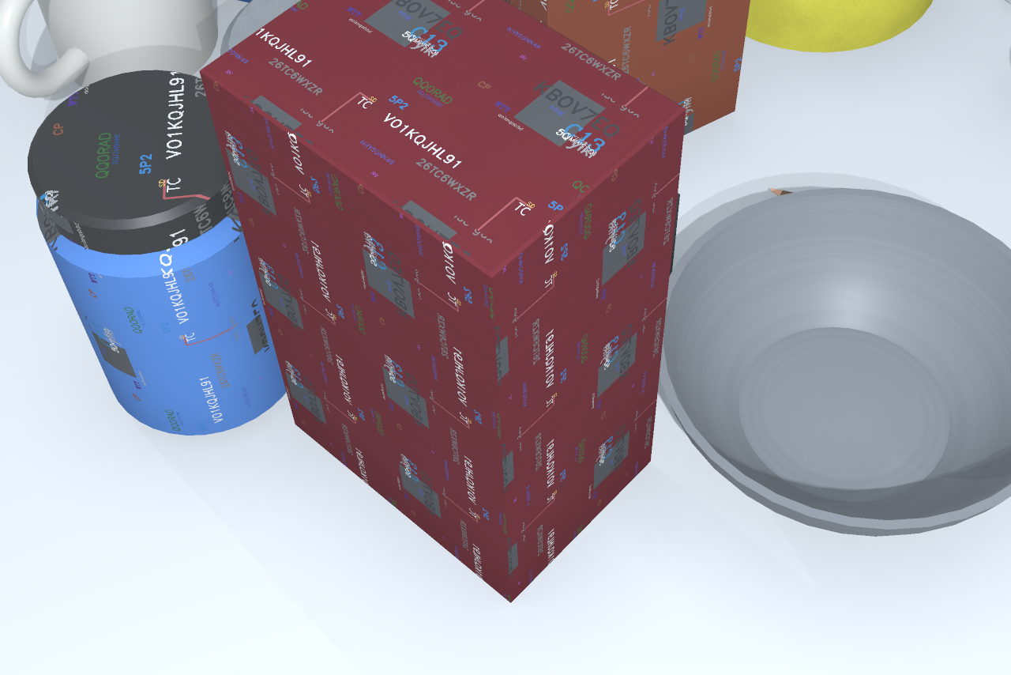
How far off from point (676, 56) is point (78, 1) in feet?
0.740

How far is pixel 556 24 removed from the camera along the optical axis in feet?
1.574

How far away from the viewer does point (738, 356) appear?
1.620 ft

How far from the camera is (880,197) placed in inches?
19.22

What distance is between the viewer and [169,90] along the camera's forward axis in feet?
1.414

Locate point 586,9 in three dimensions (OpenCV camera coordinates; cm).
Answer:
(2.7, -10.9, 48.2)

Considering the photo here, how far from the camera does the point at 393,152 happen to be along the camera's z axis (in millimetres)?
340

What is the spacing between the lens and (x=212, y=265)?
0.422 m

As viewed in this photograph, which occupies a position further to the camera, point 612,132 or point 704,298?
point 704,298

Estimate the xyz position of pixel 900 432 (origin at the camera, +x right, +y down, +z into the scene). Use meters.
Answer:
(0.130, 0.031, 0.479)

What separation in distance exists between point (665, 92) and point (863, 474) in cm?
16.2

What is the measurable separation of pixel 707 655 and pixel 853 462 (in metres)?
0.083

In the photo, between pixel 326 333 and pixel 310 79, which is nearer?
pixel 310 79

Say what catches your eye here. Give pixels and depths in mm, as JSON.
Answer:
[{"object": "jar", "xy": [155, 251], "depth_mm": 412}, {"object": "bowl", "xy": [847, 360], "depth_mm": 497}]

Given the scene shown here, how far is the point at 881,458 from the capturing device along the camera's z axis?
0.473 meters

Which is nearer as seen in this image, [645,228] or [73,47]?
[645,228]

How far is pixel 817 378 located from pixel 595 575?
105 millimetres

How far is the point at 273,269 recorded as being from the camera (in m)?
0.412
